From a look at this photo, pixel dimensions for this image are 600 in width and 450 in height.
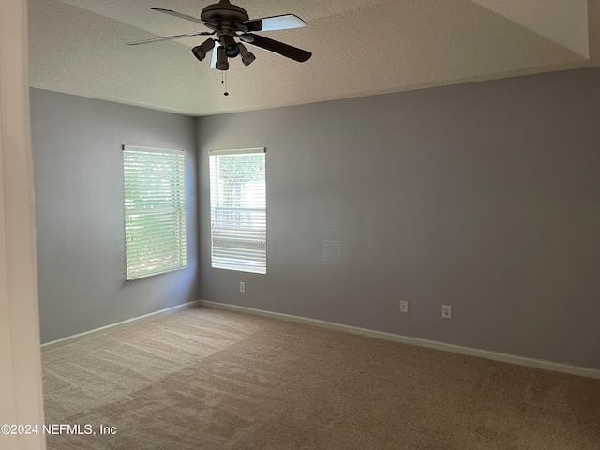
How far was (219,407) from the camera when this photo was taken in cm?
316

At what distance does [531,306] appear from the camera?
12.5 ft

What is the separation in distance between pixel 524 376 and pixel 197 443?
263 cm

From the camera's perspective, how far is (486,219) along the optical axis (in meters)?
3.95

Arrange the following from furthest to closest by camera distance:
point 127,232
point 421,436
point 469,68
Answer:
point 127,232 → point 469,68 → point 421,436

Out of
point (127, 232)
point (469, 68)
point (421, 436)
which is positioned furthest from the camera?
point (127, 232)

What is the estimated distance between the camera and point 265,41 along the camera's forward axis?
2.47 m

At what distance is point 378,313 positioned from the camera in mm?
4578

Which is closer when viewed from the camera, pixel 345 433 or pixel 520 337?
pixel 345 433

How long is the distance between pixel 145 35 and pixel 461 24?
2.37 metres

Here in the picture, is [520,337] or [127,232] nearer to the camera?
[520,337]

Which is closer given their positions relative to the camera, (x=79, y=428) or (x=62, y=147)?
(x=79, y=428)

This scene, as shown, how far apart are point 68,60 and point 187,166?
213 cm

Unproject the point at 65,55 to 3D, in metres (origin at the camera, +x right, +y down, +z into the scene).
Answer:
(-1.86, -1.34, 3.55)

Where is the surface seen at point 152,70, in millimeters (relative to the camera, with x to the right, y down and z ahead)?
(-1357, -1417, 4105)

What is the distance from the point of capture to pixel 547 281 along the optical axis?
3723 mm

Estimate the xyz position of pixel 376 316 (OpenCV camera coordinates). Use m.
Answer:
(0.79, 0.94, 4.59)

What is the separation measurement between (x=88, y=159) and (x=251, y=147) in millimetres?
1766

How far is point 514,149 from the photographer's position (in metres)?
3.79

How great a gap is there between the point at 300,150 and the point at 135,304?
2540 mm

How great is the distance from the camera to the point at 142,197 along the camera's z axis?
5.06m

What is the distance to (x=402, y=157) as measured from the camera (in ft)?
14.2

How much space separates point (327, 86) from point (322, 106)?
0.45 m
